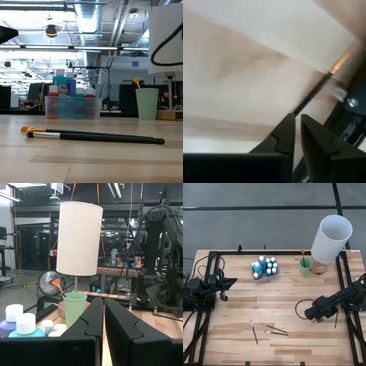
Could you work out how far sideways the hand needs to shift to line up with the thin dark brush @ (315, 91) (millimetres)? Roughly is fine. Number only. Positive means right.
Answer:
+24
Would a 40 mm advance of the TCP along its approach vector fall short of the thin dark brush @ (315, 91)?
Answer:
Yep.
